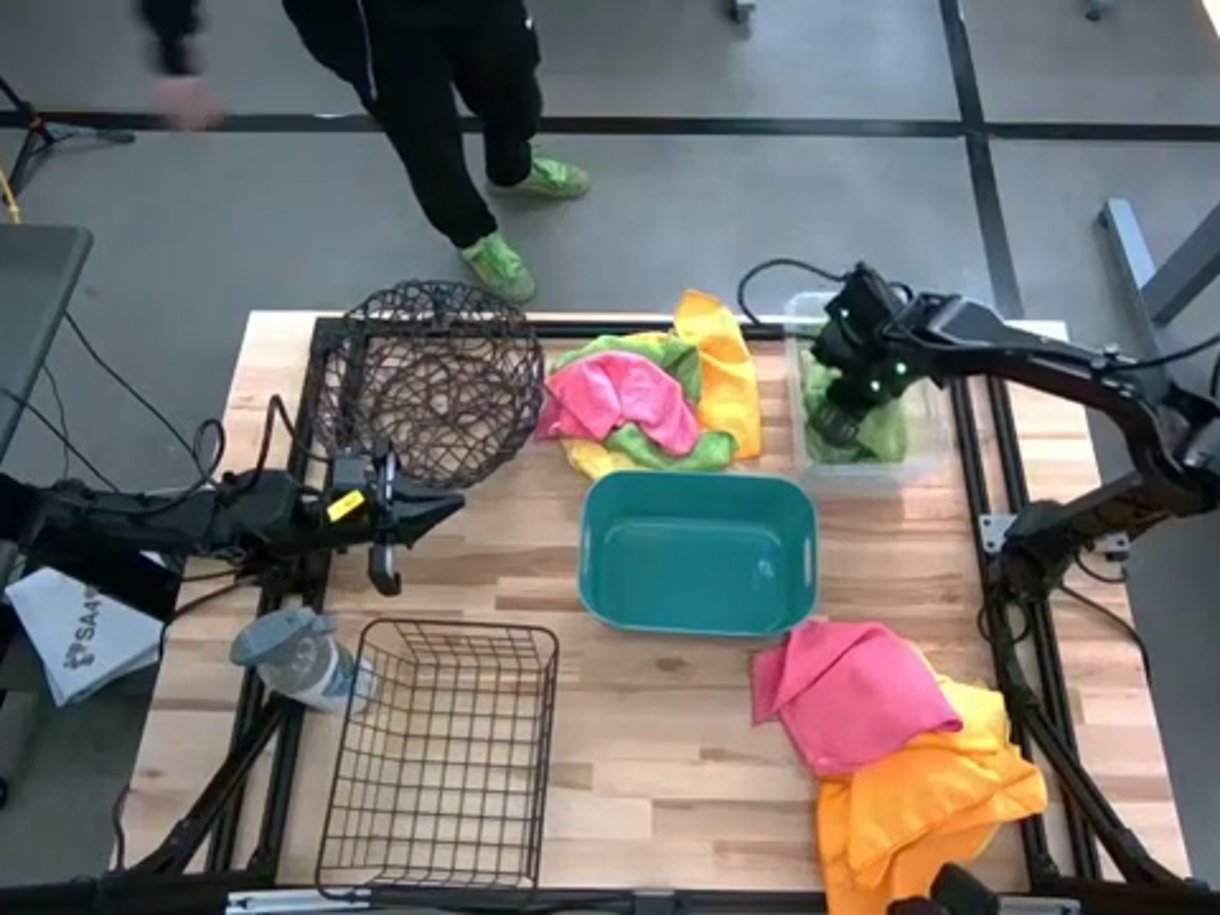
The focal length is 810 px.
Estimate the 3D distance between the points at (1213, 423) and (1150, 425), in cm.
6.5
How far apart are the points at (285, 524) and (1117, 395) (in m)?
0.78
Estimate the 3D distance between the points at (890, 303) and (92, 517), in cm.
87.8
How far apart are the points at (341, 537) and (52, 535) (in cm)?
33.3
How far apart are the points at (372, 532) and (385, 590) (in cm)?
6.8
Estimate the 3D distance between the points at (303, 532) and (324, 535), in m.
0.02
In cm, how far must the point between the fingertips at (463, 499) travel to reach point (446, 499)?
2.0
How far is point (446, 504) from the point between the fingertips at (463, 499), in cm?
2.1
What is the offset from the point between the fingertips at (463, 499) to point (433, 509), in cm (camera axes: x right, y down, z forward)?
-2.9, 1.0, -1.8
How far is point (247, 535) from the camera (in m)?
0.84
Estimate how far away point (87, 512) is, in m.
0.87
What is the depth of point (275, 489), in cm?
78.9
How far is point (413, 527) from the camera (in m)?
0.89
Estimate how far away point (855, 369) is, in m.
0.92
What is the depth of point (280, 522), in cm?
80.2
